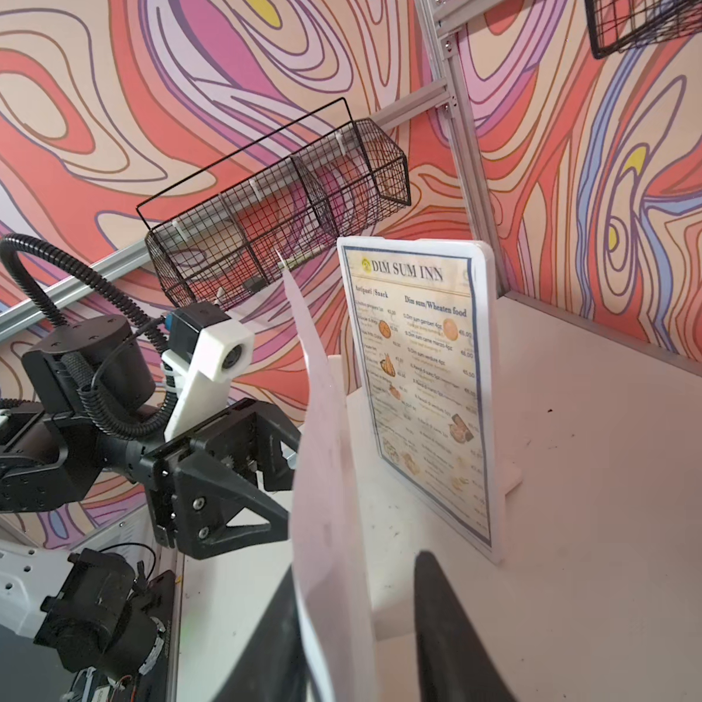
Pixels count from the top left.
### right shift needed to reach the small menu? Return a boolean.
true

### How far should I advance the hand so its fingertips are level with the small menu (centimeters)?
30.5

